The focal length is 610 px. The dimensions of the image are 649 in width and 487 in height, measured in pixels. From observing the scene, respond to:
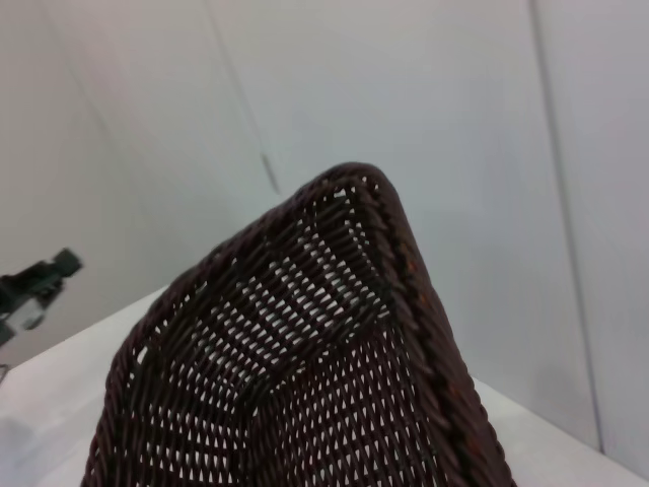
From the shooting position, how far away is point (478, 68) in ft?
1.190

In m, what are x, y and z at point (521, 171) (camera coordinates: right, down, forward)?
(0.116, -0.045, 0.377)

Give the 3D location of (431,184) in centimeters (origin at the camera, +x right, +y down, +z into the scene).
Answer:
(7.5, -4.5, 45.9)

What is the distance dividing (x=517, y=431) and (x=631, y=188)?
0.255 m

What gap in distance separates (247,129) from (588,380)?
43.4 centimetres

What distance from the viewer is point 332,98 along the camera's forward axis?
51.1 cm

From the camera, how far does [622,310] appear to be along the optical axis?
1.214ft

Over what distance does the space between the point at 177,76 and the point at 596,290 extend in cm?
58.4

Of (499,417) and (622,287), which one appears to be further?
(499,417)

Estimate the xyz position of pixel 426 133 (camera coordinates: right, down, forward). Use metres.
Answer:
(0.067, -0.078, 0.432)

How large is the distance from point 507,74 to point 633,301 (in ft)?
0.492

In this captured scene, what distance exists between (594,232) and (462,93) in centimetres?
11.5

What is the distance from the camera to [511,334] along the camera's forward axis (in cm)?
48.1

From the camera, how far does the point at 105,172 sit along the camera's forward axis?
1.178m

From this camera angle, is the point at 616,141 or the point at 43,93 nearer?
the point at 616,141

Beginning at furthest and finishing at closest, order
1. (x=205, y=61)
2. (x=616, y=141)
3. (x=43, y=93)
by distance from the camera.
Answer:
(x=43, y=93) > (x=205, y=61) > (x=616, y=141)

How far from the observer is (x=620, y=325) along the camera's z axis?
14.88 inches

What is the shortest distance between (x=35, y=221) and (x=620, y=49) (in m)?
1.058

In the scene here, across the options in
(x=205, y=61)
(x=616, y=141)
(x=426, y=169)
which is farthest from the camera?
(x=205, y=61)

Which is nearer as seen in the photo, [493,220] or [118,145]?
[493,220]

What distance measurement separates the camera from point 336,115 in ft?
1.699

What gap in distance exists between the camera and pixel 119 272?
4.026 ft

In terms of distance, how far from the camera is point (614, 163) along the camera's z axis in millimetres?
320
